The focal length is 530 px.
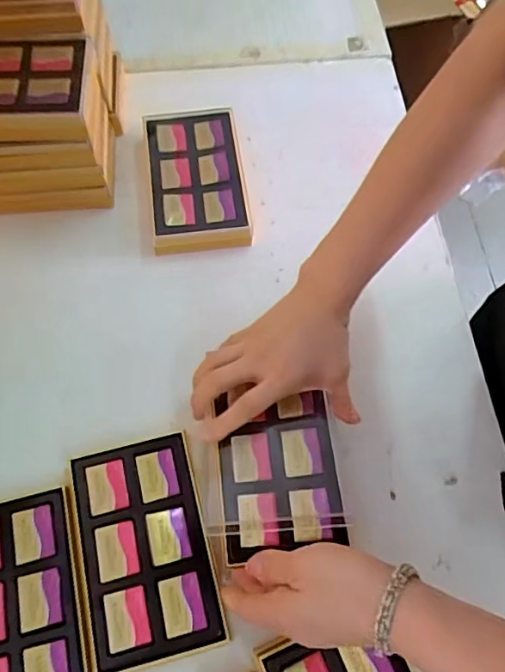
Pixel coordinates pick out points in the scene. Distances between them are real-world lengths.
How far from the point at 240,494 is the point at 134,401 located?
152 millimetres

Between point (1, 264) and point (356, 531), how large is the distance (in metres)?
0.447

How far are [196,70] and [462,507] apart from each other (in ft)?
1.945

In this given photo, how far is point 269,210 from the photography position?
0.595 meters

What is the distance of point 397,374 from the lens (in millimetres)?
533

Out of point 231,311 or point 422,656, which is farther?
point 231,311

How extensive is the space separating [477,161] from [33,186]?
0.427 metres

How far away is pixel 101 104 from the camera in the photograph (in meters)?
0.568

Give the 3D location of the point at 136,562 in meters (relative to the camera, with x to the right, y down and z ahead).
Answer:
(-0.092, 0.178, 0.424)

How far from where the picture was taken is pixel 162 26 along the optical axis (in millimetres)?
751

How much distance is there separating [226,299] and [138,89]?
1.063 ft

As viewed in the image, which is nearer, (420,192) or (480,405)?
(420,192)

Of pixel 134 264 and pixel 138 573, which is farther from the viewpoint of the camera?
pixel 134 264

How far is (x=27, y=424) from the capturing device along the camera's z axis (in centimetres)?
49.6

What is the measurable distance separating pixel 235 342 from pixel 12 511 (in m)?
0.232

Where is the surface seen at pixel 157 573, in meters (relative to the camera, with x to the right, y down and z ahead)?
(-0.075, 0.185, 0.421)

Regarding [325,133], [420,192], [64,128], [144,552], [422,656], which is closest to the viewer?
[422,656]

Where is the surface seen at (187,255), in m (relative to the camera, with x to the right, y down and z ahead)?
(-0.071, -0.087, 0.566)

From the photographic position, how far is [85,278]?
0.568 m

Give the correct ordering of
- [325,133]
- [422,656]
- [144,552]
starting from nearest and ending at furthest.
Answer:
[422,656] → [144,552] → [325,133]

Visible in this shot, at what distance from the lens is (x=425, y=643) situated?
0.300m

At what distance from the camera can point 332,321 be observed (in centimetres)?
42.5

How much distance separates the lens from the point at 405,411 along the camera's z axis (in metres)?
0.518
